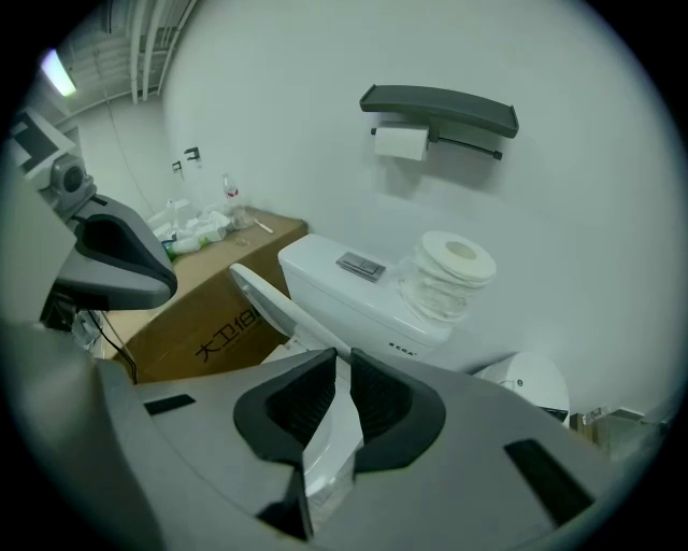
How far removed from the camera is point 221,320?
1.490 feet

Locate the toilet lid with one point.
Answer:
(268, 307)

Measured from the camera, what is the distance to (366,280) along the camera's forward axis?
0.907 feet

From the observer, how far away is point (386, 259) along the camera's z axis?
51.4 cm

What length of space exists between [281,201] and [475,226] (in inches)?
27.79

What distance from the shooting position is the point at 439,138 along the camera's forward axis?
0.242 meters

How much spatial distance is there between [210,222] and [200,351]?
50.6cm

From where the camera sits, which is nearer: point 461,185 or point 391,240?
point 461,185

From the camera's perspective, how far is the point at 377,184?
0.401 m

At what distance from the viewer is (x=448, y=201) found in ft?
1.066

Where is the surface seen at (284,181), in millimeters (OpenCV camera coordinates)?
(-239, -365, 580)

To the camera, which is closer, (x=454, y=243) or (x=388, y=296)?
(x=454, y=243)

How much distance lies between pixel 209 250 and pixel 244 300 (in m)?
0.234

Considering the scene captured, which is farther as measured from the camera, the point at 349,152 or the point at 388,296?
the point at 349,152

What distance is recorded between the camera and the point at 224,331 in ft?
1.546

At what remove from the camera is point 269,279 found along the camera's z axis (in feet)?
1.902

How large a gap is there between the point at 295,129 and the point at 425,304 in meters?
0.622

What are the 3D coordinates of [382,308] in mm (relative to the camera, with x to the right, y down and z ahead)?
(57, 54, 237)
